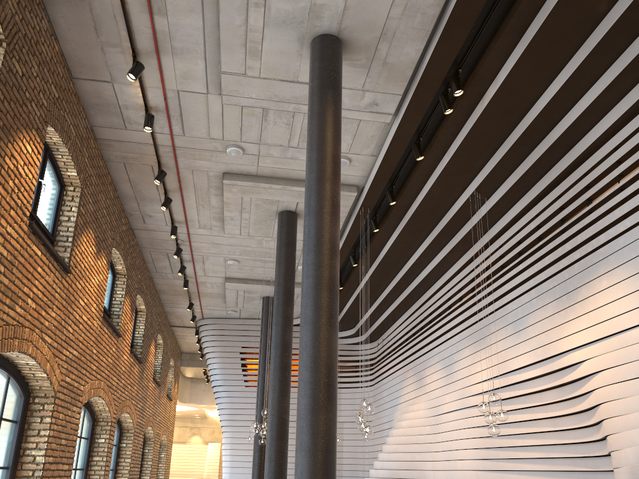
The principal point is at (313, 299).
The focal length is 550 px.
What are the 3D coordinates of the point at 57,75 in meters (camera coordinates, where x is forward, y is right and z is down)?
(6.71, -3.11, -2.73)

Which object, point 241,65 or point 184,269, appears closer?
point 241,65

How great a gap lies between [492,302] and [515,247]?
3.34 ft

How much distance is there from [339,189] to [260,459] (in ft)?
32.8

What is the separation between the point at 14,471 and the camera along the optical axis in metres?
7.06

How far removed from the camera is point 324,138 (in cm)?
577

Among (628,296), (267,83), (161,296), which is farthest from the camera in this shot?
(161,296)

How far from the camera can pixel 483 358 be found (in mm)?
9368

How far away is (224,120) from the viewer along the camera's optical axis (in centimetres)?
797

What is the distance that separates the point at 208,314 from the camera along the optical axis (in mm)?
17801

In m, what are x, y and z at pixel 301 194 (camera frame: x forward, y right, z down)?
(9.75, -0.20, -1.85)

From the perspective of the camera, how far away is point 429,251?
35.9 ft

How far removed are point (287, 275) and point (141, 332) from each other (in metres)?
5.84

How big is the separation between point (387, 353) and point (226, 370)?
5.40 meters

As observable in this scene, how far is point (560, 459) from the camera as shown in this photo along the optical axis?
792cm

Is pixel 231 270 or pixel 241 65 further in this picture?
pixel 231 270

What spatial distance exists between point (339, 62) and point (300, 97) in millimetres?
1178

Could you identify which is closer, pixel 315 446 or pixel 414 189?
pixel 315 446

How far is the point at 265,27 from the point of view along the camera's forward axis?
611 cm

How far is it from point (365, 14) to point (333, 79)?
74 centimetres

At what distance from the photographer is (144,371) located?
14.5 metres

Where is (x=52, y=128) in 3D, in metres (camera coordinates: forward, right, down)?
(6.70, -3.18, -2.07)

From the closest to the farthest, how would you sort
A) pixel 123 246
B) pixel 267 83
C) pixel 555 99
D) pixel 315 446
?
pixel 315 446, pixel 555 99, pixel 267 83, pixel 123 246
